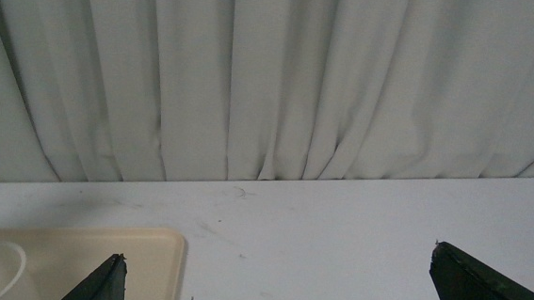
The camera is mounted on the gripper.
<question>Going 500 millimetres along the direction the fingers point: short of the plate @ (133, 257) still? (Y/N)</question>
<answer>N</answer>
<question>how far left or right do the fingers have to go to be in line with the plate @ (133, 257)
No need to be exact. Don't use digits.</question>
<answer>one hundred thirty-three millimetres to the left</answer>
